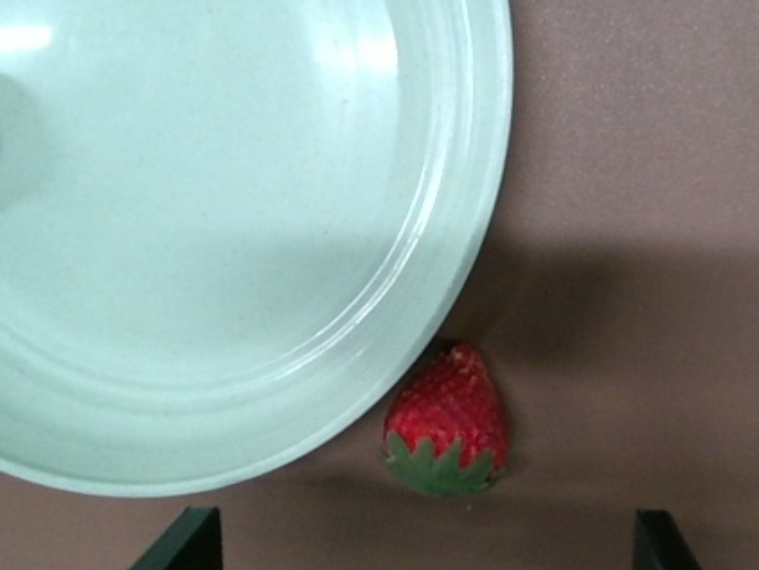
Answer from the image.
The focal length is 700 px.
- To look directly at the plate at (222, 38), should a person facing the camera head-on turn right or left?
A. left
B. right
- B
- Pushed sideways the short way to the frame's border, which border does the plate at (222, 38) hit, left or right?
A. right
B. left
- B
